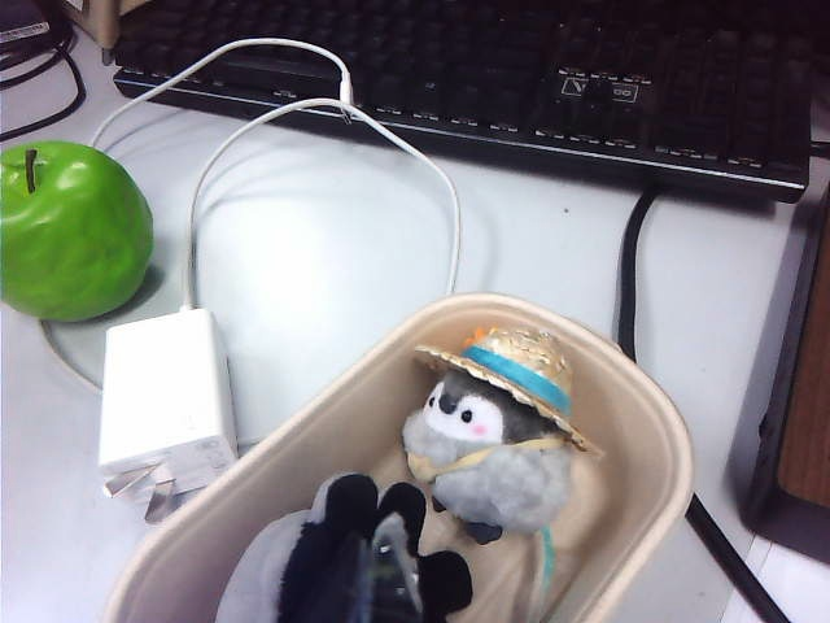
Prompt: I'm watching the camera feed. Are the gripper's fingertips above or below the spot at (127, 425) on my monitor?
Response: below

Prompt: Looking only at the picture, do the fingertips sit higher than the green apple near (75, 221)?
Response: no

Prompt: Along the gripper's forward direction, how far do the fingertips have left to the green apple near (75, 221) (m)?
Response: 0.165 meters

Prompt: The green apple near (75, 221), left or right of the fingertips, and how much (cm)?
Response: left 13.9 centimeters

